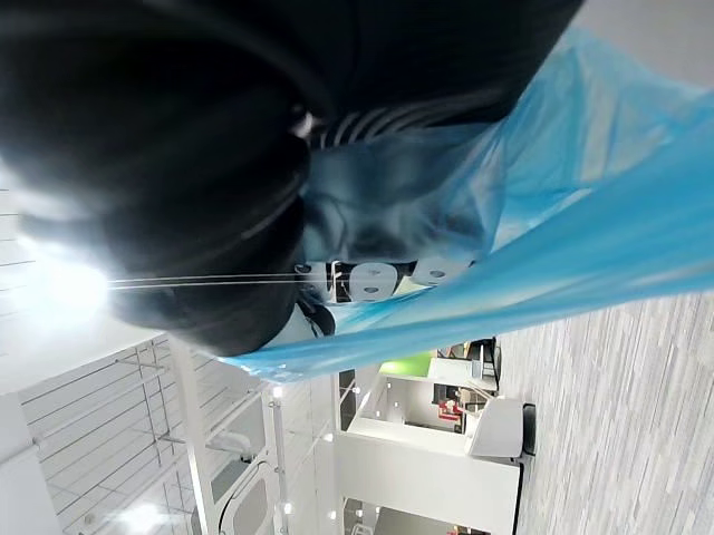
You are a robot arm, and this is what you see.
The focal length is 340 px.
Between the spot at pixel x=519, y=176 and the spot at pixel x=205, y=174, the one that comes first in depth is the spot at pixel x=205, y=174.
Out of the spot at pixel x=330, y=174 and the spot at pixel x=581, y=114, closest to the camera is the spot at pixel x=330, y=174.
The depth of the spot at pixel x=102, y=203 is 4.8 centimetres.
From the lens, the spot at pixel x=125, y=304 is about 6.2 centimetres away.
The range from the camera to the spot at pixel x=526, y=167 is 17.2 centimetres.
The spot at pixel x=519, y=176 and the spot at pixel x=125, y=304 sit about 17.9 centimetres from each other.
